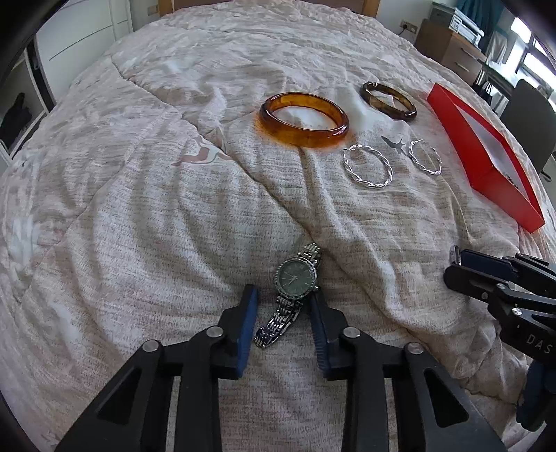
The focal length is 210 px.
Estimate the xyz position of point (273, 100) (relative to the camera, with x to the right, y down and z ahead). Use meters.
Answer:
(-0.008, -0.119, 0.159)

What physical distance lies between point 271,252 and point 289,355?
5.6 centimetres

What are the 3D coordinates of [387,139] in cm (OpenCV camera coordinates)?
(9.1, -8.4, 15.7)

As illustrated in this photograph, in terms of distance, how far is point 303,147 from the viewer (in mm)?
143

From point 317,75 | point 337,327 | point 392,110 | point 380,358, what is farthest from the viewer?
point 317,75

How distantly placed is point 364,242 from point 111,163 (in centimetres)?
18.7

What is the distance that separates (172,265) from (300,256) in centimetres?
7.0

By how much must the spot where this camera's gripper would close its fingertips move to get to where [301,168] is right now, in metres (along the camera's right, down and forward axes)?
(0.012, -0.079, 0.003)

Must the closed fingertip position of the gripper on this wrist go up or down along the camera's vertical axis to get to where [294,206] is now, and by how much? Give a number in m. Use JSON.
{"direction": "up", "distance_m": 0.053}

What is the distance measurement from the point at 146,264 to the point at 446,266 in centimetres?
19.1

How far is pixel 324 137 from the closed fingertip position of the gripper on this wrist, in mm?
113

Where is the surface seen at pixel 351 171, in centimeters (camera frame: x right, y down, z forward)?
(4.8, -4.5, 13.8)

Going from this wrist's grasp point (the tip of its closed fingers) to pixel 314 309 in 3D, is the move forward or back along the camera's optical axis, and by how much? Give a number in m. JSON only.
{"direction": "back", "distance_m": 0.036}

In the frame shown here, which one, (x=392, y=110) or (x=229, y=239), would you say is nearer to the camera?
(x=229, y=239)

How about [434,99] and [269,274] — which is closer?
[269,274]

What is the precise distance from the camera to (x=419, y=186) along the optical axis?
140 millimetres

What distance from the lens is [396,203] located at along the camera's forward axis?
0.432 ft

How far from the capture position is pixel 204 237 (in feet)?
0.368

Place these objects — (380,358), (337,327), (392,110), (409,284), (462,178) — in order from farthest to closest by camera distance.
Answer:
(392,110) → (462,178) → (409,284) → (337,327) → (380,358)

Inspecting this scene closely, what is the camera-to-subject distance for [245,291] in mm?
104

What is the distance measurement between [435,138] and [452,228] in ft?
0.395

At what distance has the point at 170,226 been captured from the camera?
11.1 centimetres

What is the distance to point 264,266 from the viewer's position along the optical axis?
0.113m

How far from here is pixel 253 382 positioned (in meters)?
0.090

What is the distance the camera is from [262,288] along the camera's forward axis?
0.368ft

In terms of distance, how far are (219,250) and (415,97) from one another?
0.335 meters

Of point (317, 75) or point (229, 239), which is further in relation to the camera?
point (317, 75)
